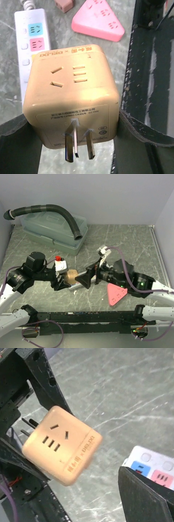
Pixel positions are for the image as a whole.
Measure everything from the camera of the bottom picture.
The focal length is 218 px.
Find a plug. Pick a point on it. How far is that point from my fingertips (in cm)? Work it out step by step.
Where the fingertips would meet: at (55, 470), depth: about 14.9 cm
Plug: at (63, 449), depth: about 19.5 cm
Forward = object depth - fingertip depth = 19.5 - 14.9 = 4.6 cm
Right of the fingertips: about 0.5 cm
Down from the fingertips: about -1.3 cm
Total distance = sqrt(forward^2 + right^2 + down^2) = sqrt(4.6^2 + 0.5^2 + (-1.3)^2) = 4.8 cm
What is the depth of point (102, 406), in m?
0.547
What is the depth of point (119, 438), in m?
0.489
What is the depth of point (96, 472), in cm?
47.8
